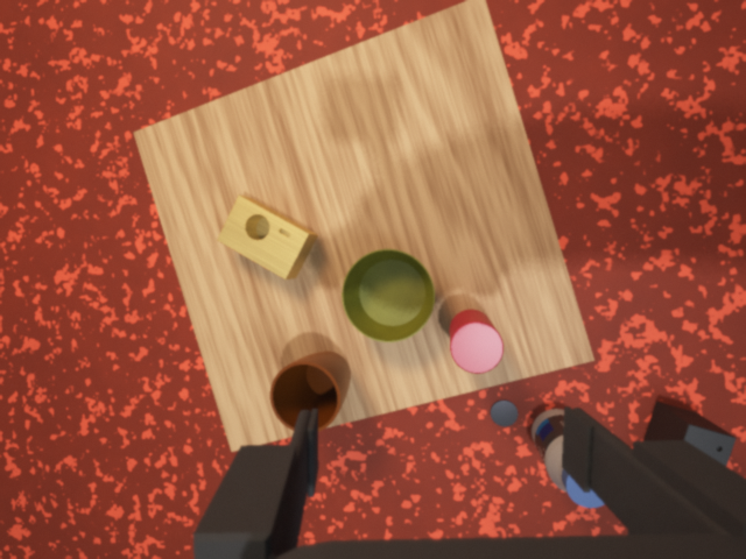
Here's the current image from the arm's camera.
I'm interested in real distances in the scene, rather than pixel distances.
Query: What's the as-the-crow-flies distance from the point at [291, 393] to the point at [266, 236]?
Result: 14cm
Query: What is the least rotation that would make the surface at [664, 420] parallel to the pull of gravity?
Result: 0°
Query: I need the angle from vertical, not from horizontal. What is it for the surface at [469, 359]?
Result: 90°
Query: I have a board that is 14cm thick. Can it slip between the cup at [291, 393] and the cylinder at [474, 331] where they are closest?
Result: No
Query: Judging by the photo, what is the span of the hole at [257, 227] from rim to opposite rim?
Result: 2cm
